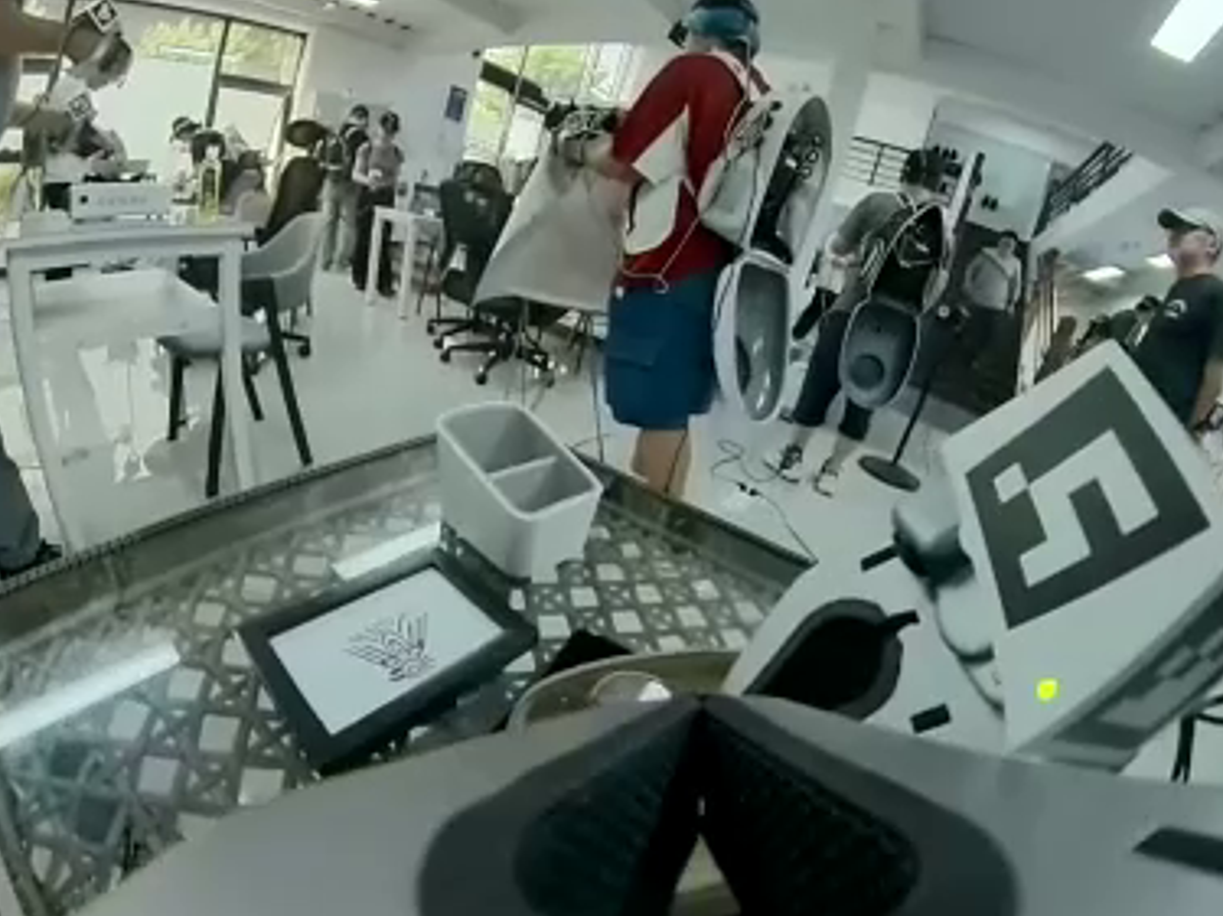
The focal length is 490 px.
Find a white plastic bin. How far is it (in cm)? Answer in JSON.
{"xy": [503, 503], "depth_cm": 33.1}
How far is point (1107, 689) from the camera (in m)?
0.076
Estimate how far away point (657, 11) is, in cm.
299.5
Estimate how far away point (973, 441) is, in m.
0.141
